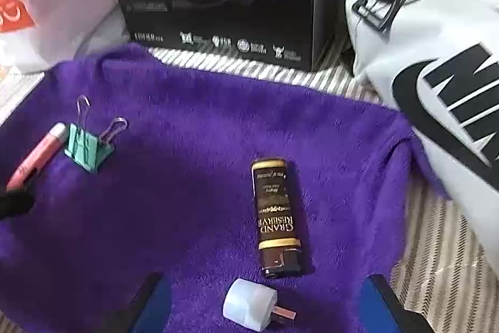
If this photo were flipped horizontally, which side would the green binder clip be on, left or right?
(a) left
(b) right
(b) right

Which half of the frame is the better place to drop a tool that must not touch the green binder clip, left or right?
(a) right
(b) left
(a) right

